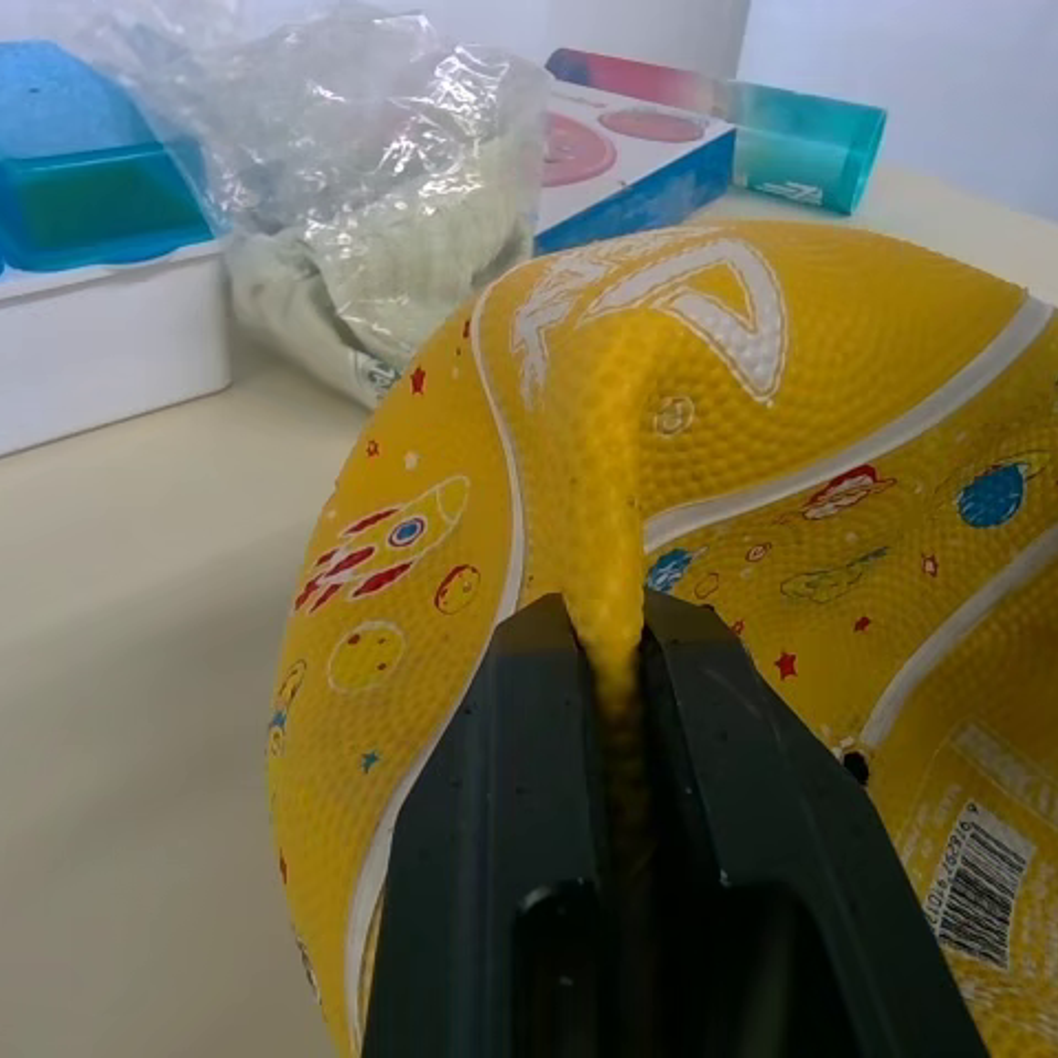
Find the true width of the barcode label. Report lengths in centimeters. Digits only.
1.3
From where this photo was taken, how far away is the barcode label (centimeters)? Digits only.
14.2
